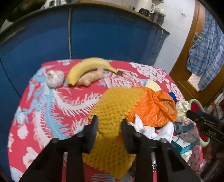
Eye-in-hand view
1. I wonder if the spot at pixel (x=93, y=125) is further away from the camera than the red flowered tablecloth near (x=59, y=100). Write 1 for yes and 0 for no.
0
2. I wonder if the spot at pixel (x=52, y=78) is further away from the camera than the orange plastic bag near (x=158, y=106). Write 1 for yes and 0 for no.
1
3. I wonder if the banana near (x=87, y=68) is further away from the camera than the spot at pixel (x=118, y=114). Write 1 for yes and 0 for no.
1
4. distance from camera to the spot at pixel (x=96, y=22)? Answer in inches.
Looks like 12.9 in.
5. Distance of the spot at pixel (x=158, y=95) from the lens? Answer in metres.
Looks like 0.155 m.
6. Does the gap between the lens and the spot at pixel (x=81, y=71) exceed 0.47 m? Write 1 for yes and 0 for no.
0
